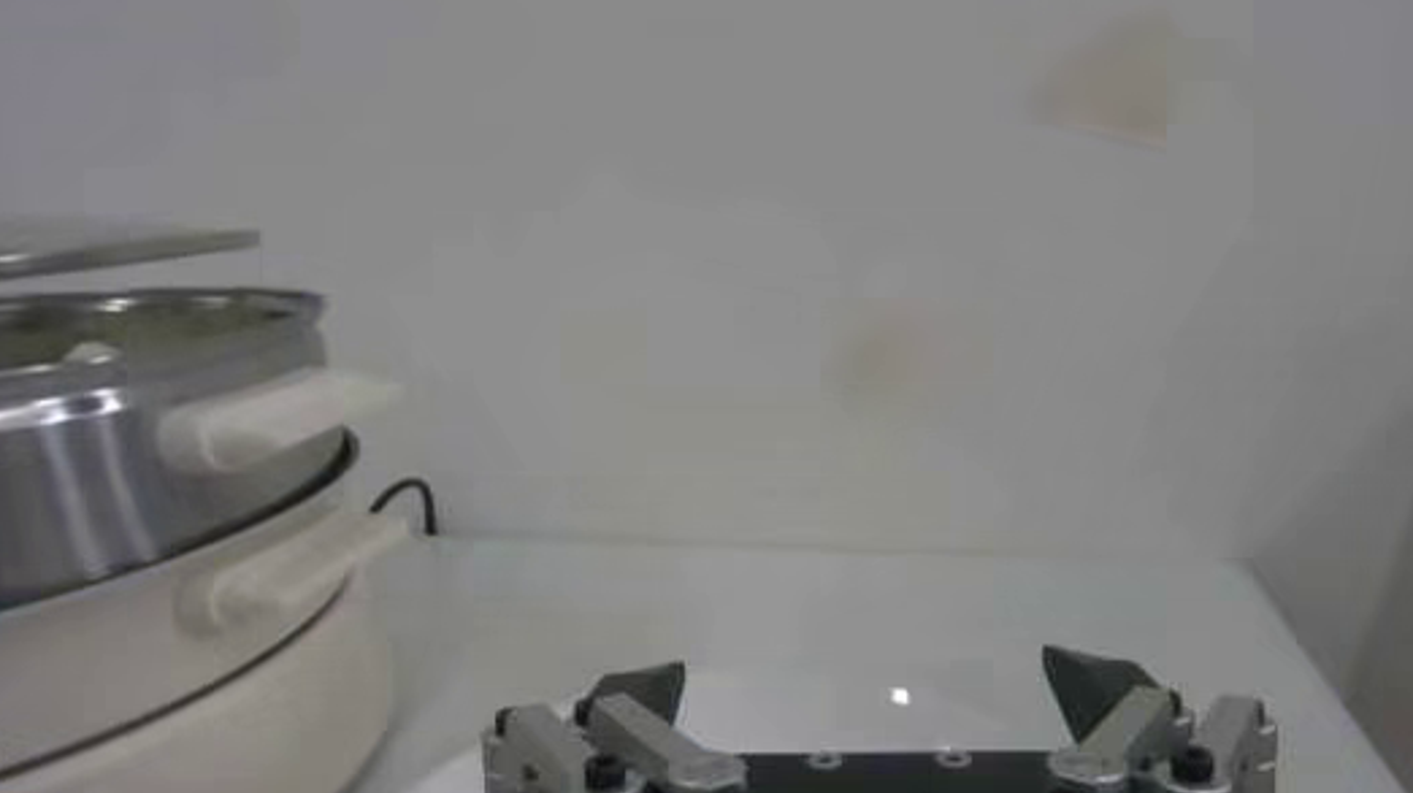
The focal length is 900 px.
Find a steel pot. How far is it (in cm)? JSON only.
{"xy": [155, 410], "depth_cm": 30.5}
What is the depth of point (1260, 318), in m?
0.574
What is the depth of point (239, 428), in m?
0.308
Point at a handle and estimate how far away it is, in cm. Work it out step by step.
Location: (234, 428)
Endpoints: (160, 452), (397, 385)
Size in pixels = sqrt((397 - 160)^2 + (452 - 385)^2) = 246 px
Physical size ≈ 9.0 cm
Distance from the camera = focal length * physical size / size in pixels = 900 * 9.0 / 246 = 32.9 cm
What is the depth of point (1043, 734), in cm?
44.9
